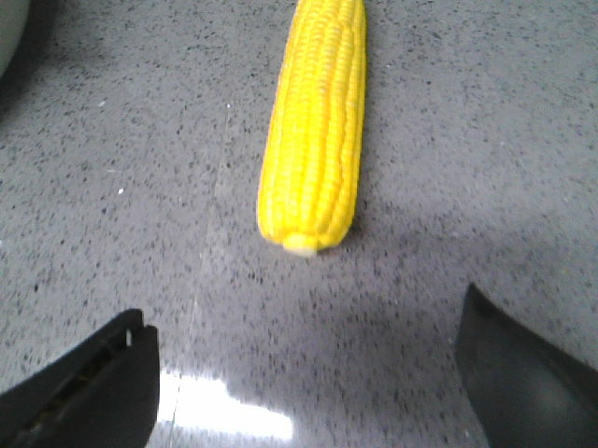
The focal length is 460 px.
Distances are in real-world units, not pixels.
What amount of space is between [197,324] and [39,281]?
9.3 cm

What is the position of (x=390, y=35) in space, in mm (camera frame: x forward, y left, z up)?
(296, -60, 113)

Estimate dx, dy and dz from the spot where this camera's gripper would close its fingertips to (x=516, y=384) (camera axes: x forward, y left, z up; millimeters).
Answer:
(-28, -39, -1)

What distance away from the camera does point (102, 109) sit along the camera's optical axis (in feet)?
0.939

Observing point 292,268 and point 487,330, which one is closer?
point 487,330

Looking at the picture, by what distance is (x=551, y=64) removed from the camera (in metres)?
0.287

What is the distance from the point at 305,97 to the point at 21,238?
18.0 centimetres

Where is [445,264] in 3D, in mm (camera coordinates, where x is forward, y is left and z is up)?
(256, -83, -29)

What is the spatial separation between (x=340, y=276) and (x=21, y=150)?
0.674 feet

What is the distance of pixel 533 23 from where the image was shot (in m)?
0.295

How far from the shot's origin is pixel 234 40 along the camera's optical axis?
298mm

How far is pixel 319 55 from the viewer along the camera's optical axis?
0.243 m

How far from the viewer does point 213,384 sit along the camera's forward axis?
243 millimetres

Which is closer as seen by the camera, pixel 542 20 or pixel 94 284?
pixel 94 284

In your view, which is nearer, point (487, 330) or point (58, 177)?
point (487, 330)

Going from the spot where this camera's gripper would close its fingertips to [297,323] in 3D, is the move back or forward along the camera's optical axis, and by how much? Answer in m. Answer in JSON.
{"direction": "forward", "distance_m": 0.133}

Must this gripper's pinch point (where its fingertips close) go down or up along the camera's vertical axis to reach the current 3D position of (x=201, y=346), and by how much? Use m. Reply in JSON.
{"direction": "down", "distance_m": 0.040}

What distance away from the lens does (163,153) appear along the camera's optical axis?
277mm

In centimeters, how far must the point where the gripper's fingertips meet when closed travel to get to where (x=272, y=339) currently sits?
13.7

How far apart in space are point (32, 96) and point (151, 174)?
9.4 centimetres

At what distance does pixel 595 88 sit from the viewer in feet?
0.926

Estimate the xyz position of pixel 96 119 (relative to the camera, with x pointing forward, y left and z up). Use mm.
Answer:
(284, 122, 57)

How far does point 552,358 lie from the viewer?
3.30 inches

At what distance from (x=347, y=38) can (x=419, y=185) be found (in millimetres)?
91

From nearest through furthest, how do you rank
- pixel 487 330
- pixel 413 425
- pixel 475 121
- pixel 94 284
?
pixel 487 330, pixel 413 425, pixel 94 284, pixel 475 121

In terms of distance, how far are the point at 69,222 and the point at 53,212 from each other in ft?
0.039

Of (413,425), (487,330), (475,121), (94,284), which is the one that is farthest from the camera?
(475,121)
